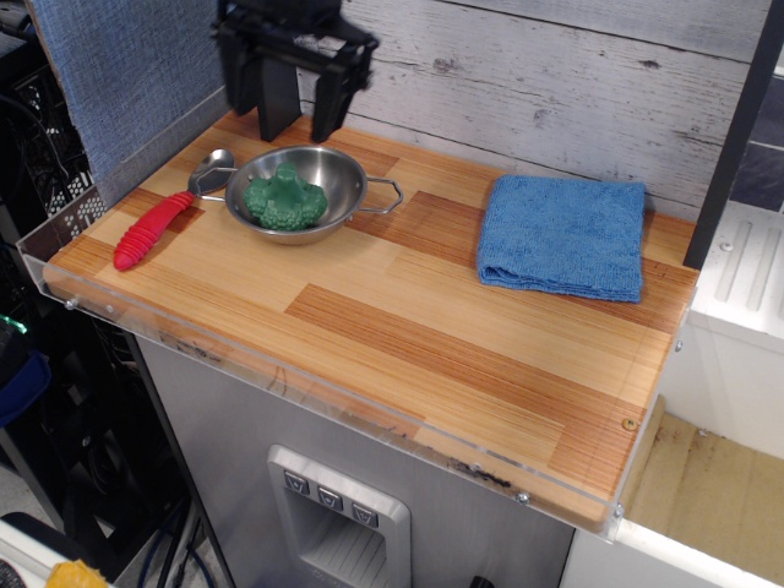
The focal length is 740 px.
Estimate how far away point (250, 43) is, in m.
0.432
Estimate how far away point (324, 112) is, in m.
0.429
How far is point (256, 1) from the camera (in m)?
0.424
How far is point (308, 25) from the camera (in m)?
0.407
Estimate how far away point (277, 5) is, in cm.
40.6
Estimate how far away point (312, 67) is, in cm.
42.6
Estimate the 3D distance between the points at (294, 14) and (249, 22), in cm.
4.4
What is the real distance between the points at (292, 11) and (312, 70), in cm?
3.5
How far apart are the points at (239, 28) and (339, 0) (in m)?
0.061
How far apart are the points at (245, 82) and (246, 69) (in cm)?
0.8
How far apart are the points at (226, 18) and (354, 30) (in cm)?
7.9
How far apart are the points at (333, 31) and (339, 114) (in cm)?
5.5
